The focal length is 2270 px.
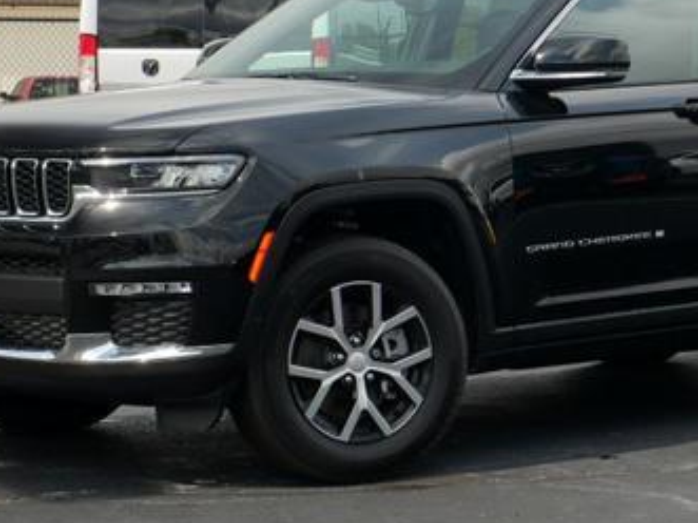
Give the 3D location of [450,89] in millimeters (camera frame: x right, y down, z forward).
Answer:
(342, -582, 7666)

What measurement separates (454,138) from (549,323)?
0.77 meters

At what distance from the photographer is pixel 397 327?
7384mm

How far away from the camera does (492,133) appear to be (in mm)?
7560

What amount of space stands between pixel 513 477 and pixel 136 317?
4.54 feet

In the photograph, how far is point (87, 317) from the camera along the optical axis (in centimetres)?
699

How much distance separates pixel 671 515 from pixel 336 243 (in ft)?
4.55

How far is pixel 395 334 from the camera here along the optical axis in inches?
291

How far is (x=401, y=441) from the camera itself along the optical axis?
733 centimetres

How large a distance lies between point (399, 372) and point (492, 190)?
0.70 m

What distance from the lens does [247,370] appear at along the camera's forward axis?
7104 mm

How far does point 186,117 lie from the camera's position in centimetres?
713

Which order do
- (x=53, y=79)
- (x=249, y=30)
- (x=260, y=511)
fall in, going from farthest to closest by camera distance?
(x=53, y=79), (x=249, y=30), (x=260, y=511)

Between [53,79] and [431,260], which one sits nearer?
[431,260]

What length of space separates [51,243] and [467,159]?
1402mm

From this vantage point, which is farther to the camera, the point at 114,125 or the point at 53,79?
the point at 53,79

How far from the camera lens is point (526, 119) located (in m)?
7.66

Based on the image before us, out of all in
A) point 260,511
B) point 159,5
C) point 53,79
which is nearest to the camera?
point 260,511

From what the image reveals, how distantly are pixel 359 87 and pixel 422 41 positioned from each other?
16.2 inches

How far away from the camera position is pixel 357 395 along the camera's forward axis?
7.28 meters

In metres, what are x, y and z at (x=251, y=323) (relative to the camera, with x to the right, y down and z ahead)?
(-0.30, 0.19, 7.05)

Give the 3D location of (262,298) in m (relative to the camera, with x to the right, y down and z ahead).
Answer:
(-0.27, 0.11, 7.08)

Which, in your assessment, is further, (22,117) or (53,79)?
(53,79)
